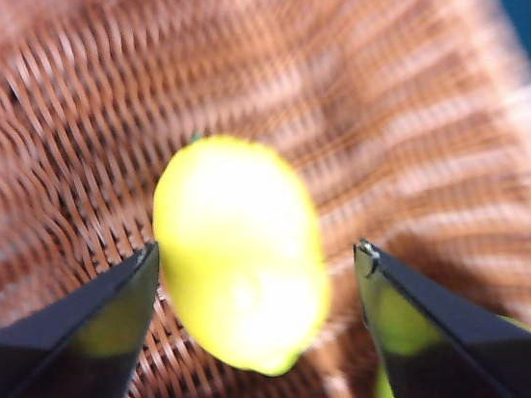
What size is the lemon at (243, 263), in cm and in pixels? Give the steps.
Actual size ≈ 7.9 cm
Edge pixels: (218, 136), (265, 375)
Size in the image = √((265 − 218)² + (375 − 136)²) = 244 px
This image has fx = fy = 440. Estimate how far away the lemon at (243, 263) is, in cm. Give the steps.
Depth = focal length × actual size ÷ size in the image = 440 × 7.9 ÷ 244 = 14.2 cm
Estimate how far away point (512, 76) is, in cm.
15.0
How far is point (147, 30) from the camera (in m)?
0.192
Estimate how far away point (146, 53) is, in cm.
19.1
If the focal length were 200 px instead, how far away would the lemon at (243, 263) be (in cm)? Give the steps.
Depth = focal length × actual size ÷ size in the image = 200 × 7.9 ÷ 244 = 6.5 cm
